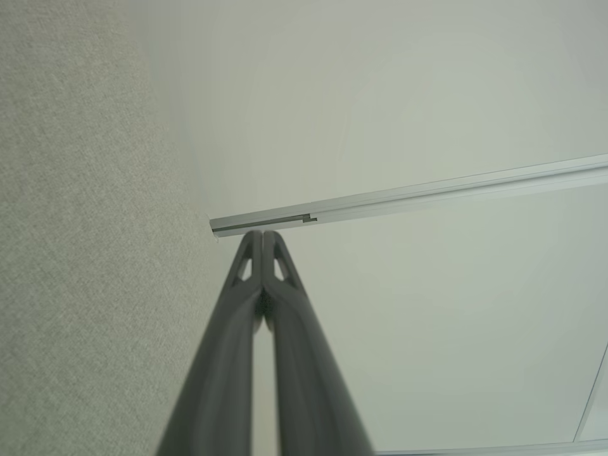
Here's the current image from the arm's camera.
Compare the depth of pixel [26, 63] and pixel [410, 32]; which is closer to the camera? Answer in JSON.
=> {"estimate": "pixel [26, 63]"}
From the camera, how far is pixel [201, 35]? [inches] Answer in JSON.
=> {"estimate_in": 21.9}
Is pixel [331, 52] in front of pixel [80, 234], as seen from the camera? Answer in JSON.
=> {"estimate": false}
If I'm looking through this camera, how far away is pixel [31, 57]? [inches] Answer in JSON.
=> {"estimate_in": 6.4}
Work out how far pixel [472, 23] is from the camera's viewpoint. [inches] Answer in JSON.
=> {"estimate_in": 21.5}
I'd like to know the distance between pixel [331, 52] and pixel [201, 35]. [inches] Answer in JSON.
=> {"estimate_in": 9.7}
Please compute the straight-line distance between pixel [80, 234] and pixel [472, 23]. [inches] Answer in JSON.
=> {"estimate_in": 26.2}
